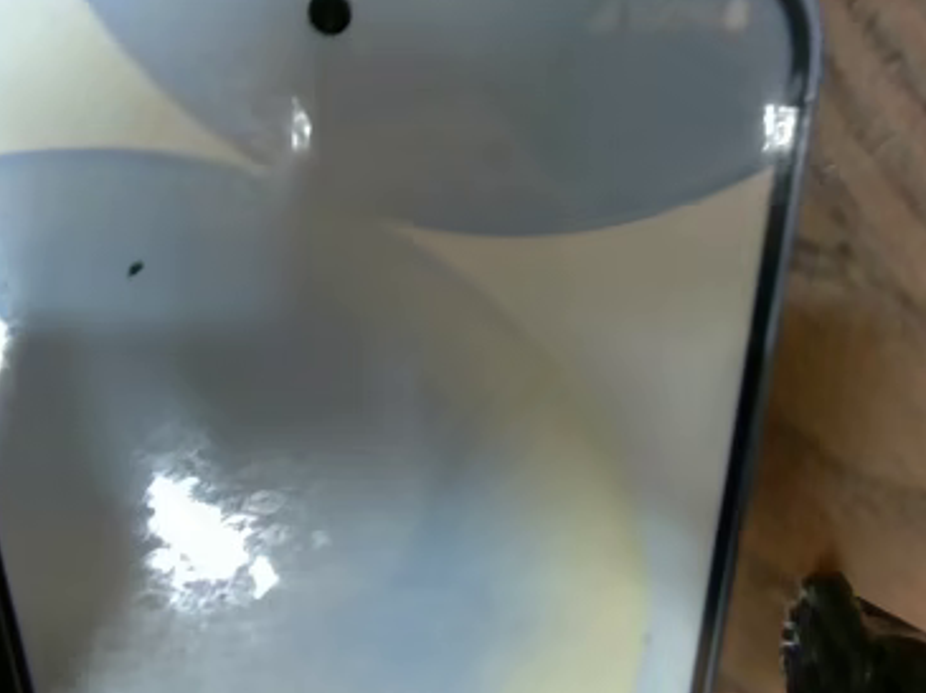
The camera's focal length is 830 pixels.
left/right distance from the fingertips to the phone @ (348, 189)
0.005 m to the left.
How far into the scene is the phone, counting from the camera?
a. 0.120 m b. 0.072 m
b
